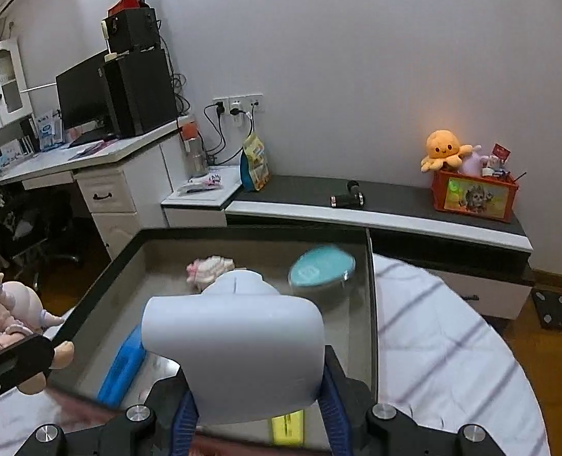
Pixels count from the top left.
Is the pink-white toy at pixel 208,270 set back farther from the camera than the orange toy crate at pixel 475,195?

No.

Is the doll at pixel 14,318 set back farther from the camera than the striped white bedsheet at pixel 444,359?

No.

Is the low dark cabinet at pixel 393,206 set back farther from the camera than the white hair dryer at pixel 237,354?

Yes.

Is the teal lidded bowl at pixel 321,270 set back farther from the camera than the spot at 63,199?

No.

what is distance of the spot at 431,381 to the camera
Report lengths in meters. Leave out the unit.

0.220

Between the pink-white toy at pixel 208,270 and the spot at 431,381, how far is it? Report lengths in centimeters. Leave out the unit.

24.7

